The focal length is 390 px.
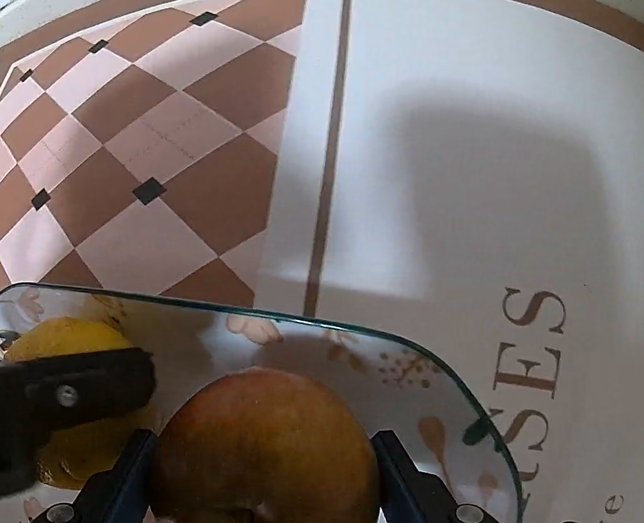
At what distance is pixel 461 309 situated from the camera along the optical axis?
0.454 feet

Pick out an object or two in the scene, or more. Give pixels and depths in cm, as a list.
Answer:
- lemon (66, 341): 11.2 cm
- reddish-brown apple (266, 485): 7.2 cm

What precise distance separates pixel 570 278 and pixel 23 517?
0.294 meters

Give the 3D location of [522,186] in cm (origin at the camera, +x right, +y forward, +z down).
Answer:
(8.5, 14.6, -3.5)

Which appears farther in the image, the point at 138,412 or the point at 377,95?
the point at 377,95

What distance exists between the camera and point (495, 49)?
164 mm

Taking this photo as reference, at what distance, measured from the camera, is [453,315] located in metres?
0.138

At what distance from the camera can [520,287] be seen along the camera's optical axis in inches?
5.40

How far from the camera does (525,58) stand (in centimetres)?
16.1

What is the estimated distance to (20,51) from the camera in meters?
0.237

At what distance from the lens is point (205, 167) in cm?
16.8

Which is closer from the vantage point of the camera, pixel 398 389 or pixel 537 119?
pixel 398 389

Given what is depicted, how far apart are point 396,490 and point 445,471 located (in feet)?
0.129

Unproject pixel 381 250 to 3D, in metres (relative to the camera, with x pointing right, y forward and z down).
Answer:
(0.023, 0.148, -0.004)

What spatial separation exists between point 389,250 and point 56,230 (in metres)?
0.172

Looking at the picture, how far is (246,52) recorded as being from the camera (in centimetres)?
18.2
